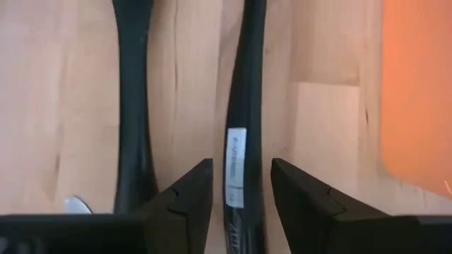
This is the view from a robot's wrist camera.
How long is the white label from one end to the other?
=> around 0.038 metres
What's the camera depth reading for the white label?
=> around 0.111 metres
